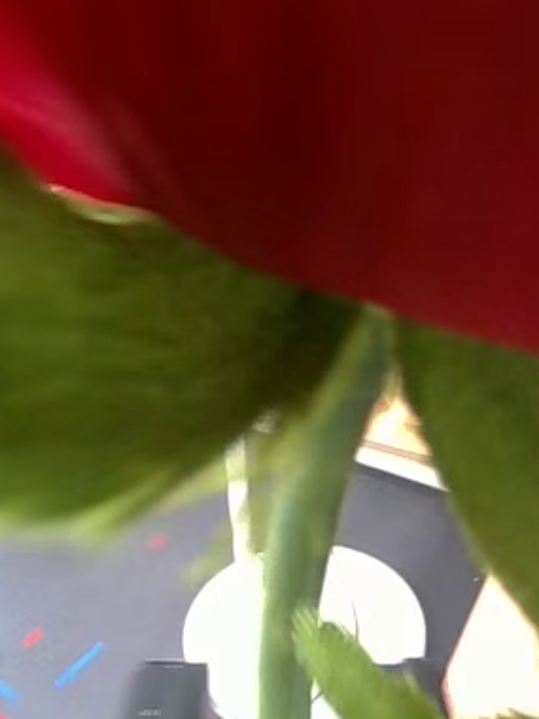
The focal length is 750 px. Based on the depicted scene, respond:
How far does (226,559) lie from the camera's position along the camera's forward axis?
6.627 feet

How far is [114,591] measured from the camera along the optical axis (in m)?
1.944

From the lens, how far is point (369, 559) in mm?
1900

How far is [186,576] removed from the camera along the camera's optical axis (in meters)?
1.974

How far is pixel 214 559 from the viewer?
79.73 inches

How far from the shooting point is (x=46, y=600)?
76.17 inches

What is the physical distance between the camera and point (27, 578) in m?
2.012

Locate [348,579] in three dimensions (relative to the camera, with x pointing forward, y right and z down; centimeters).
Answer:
(184.5, 19.3, 53.4)

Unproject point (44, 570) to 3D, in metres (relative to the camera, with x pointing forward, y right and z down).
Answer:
(2.037, -0.606, 0.566)

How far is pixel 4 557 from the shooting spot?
2.097m

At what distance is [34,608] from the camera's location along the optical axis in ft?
6.267
